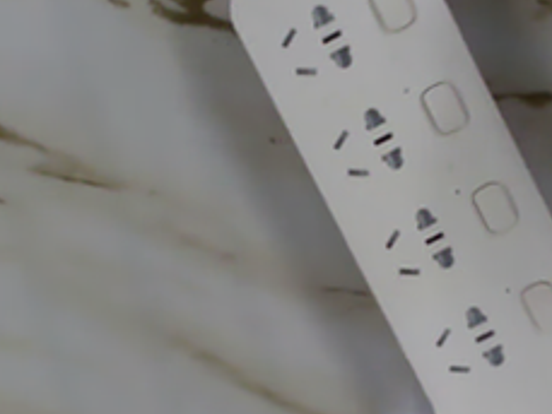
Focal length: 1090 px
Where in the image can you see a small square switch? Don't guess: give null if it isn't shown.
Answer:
column 444, row 111
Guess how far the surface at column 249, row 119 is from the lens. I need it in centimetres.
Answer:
43.8 centimetres
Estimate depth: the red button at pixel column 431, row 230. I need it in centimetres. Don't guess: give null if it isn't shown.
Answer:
null
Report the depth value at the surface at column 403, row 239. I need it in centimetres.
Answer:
40.8 centimetres
